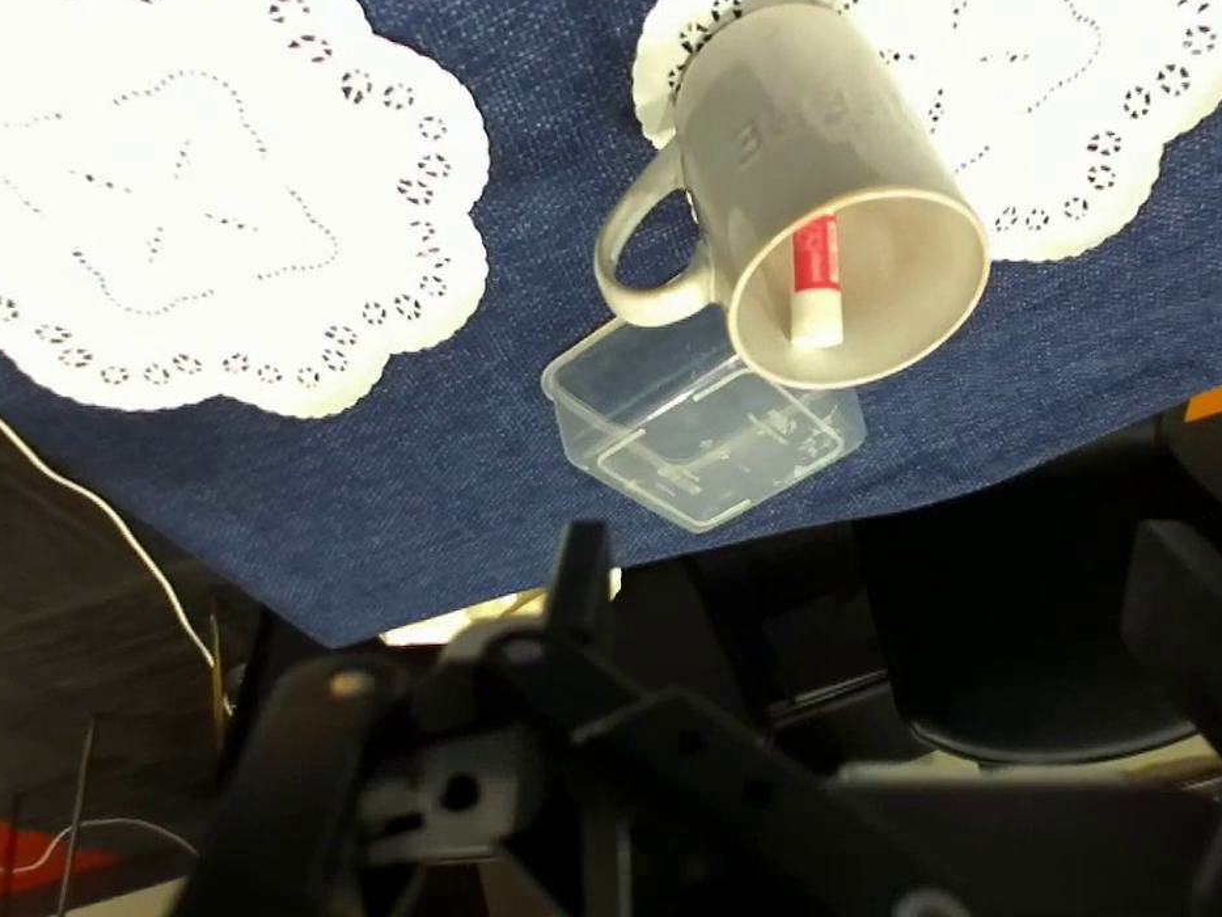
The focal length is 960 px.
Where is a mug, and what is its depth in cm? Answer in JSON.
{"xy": [803, 146], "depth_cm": 29.6}
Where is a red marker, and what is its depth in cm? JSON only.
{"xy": [815, 305], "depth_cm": 33.1}
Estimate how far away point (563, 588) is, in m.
0.132
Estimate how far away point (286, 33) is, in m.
0.327
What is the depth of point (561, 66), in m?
0.356
